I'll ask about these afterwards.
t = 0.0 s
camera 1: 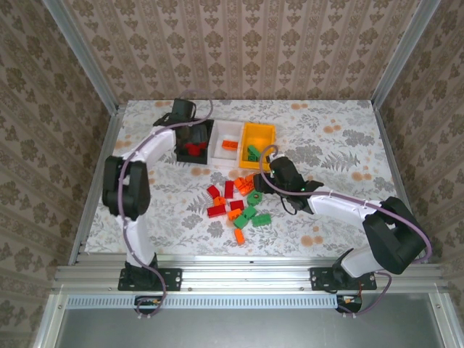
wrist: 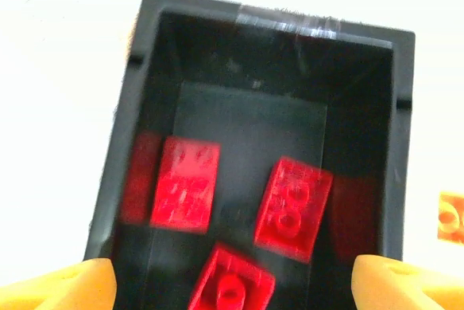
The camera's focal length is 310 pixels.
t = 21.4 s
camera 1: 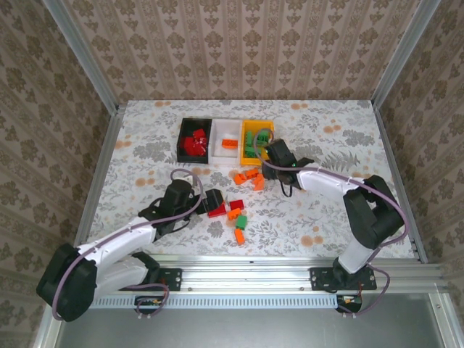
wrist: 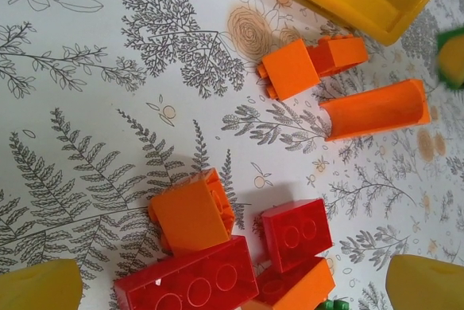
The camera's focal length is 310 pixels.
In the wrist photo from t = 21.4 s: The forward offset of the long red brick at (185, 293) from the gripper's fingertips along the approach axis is three centimetres.
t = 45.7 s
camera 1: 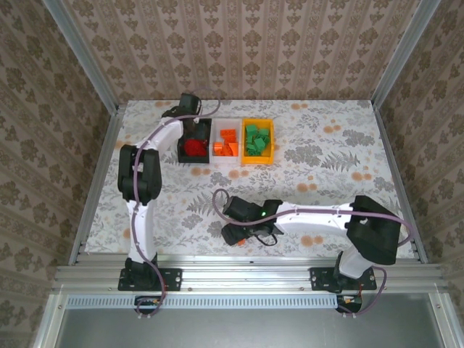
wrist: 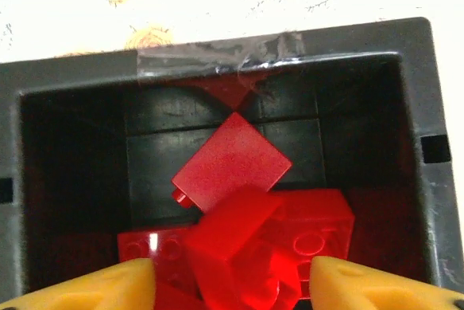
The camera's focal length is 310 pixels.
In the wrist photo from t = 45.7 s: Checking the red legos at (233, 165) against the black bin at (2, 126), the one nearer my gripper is the red legos.
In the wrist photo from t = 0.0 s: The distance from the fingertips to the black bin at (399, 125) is nine centimetres.
